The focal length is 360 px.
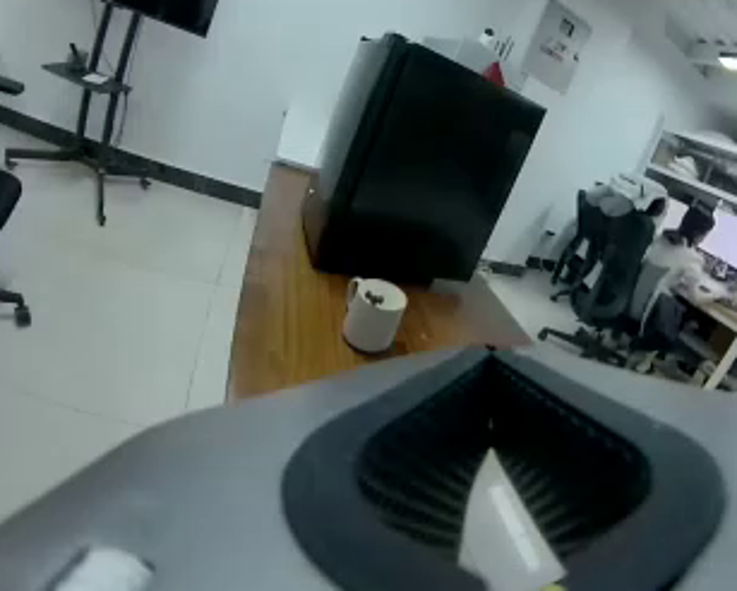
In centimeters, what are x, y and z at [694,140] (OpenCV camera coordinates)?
(312.5, -130.8, 234.6)

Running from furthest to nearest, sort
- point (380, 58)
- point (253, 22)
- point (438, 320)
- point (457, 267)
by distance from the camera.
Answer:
point (253, 22) → point (457, 267) → point (438, 320) → point (380, 58)

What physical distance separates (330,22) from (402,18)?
46.1 centimetres

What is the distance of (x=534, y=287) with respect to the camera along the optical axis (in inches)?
114.96

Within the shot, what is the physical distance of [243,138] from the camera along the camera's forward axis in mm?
2182

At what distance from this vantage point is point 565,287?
3.08 metres

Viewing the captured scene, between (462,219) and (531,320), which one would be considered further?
(531,320)

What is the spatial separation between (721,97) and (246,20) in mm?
4714

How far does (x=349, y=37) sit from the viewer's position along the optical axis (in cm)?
187.4

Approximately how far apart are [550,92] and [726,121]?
3173 millimetres

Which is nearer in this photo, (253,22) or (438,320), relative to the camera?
(438,320)

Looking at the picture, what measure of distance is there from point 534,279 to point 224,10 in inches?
122.24

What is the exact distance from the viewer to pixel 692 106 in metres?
2.52

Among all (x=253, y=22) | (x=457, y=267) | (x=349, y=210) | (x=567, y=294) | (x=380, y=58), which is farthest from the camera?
(x=567, y=294)

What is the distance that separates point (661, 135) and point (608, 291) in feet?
7.91

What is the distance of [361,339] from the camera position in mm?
603

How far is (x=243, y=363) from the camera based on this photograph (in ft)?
1.73

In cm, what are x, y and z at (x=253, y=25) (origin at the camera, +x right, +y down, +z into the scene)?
(-78.4, -149.4, 177.9)

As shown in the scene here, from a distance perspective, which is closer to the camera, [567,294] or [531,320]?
[531,320]

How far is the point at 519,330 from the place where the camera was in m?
0.81

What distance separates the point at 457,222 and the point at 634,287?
1450mm

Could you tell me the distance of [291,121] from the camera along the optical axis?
1.73 metres

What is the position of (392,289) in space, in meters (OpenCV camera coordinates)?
(0.039, -0.009, 0.628)
